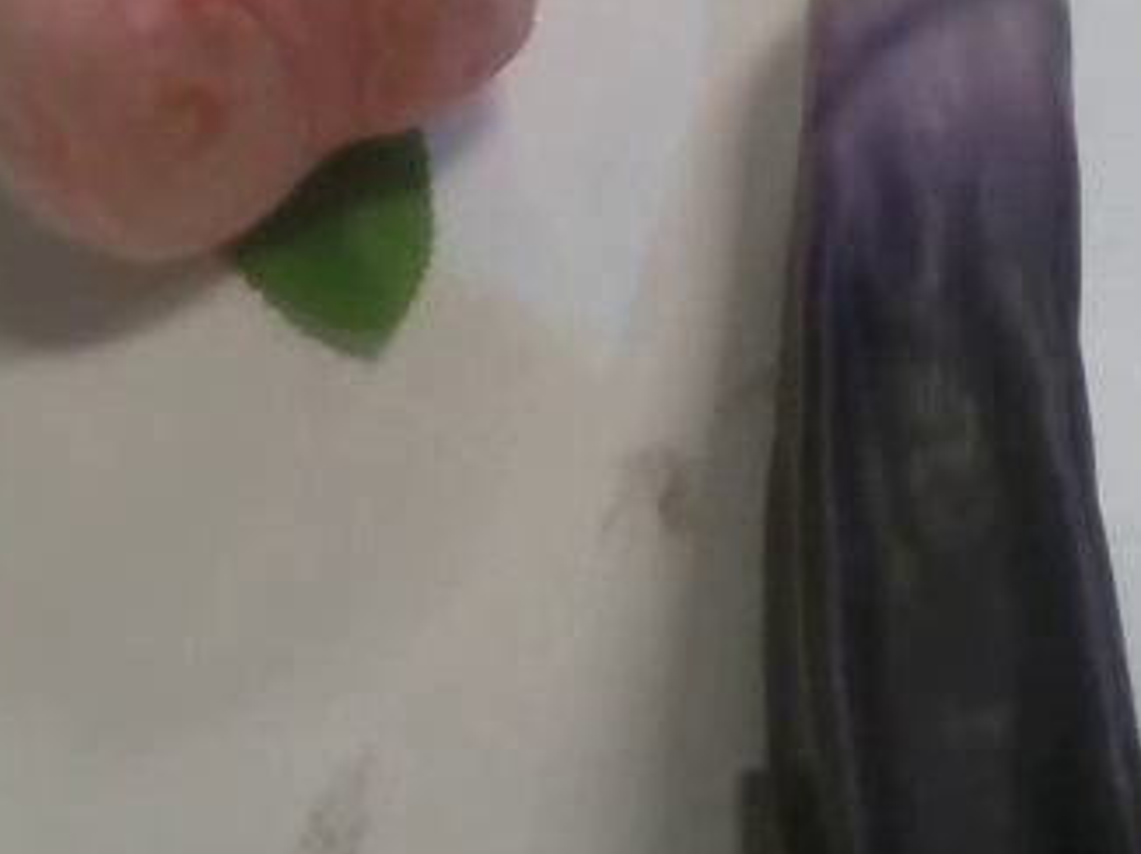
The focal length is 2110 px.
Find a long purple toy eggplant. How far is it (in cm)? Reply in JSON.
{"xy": [950, 719], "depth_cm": 16.9}
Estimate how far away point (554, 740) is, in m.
0.239
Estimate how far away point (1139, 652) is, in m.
0.246
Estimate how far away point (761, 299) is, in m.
0.254
